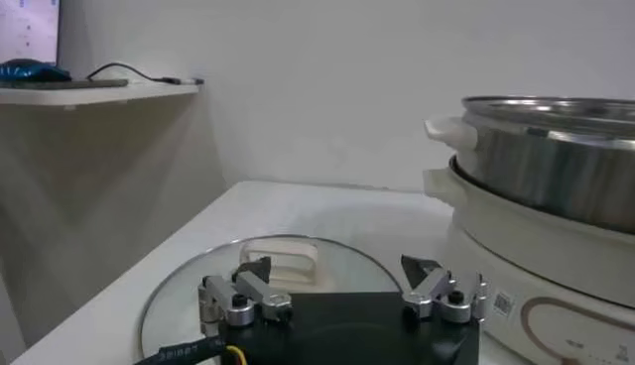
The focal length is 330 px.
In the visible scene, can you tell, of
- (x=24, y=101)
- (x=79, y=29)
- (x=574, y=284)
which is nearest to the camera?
(x=574, y=284)

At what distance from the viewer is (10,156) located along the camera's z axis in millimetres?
847

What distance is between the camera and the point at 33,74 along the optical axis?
479mm

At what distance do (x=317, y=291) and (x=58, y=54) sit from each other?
31.95 inches

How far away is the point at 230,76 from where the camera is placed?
69.3cm

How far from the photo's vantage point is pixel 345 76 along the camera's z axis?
0.65m

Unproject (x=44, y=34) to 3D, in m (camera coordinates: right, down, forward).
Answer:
(-0.600, -0.328, 0.701)

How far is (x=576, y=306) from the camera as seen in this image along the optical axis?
0.811 ft

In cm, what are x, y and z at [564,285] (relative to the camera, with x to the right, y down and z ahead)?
(19.2, 7.8, 25.4)

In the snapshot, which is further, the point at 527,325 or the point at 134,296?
the point at 134,296

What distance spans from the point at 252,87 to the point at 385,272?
480 mm

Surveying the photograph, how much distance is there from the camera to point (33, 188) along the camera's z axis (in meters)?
0.87

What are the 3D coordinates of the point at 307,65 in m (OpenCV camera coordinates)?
(-0.027, -0.243, 0.660)

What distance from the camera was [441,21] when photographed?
0.59 m

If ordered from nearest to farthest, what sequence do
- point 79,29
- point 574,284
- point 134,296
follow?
point 574,284
point 134,296
point 79,29

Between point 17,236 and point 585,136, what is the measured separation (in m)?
1.29

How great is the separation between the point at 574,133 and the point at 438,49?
0.45 metres

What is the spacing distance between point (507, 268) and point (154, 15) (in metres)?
0.78

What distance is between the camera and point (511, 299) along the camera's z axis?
283 mm

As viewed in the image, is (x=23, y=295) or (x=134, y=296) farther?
(x=23, y=295)

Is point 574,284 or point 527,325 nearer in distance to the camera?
point 574,284

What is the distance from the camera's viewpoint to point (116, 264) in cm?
90.7

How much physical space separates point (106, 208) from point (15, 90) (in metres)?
0.52
